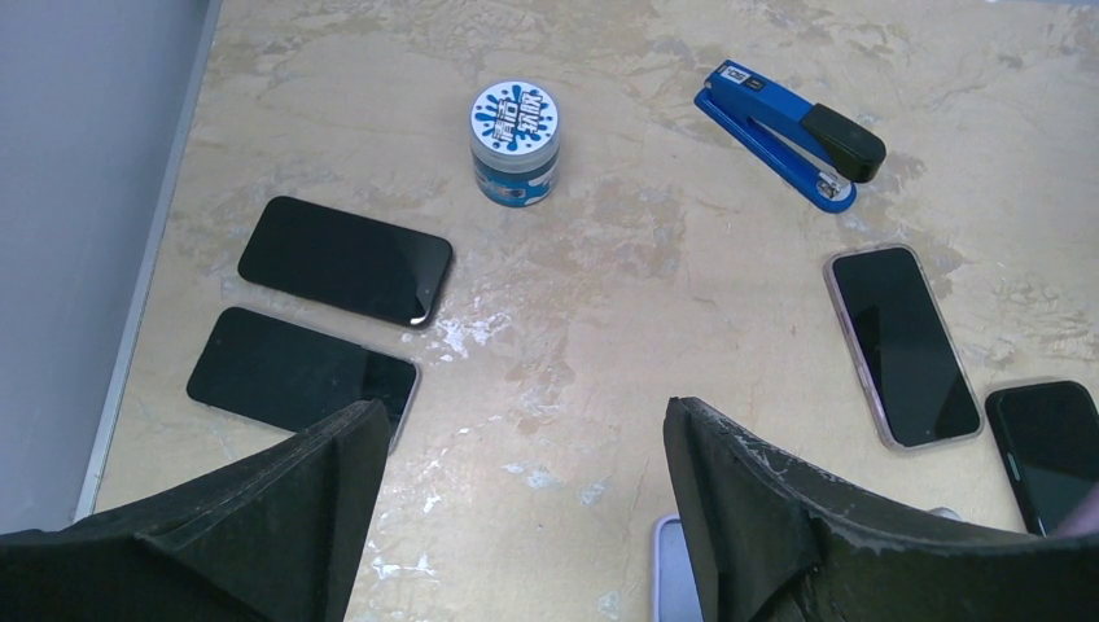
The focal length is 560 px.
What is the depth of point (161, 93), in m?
0.439
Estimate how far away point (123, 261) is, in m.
0.401
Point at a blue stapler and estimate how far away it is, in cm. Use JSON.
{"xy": [788, 132], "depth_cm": 42.0}
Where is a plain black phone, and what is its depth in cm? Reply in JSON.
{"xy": [1052, 447], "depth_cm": 39.0}
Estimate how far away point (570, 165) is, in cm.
44.3
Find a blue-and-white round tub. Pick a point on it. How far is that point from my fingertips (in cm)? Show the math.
Where the fingertips would meet: at (528, 410), depth ≈ 14.8 cm
Blue-and-white round tub: at (516, 125), depth ≈ 37.1 cm
Forward = object depth - fingertip depth = 37.1 - 14.8 = 22.3 cm
Right of the fingertips ≈ -2.0 cm
Down from the fingertips ≈ -15.2 cm
Total distance = √(forward² + right² + down²) = √(22.3² + (-2.0)² + (-15.2)²) = 27.1 cm
